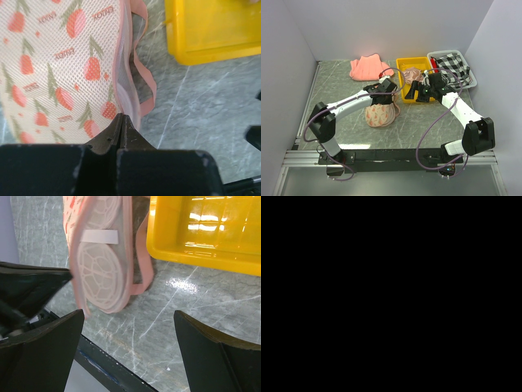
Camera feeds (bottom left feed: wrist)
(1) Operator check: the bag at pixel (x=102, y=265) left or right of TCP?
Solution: left
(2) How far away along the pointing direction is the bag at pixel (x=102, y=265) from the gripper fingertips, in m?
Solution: 0.156 metres
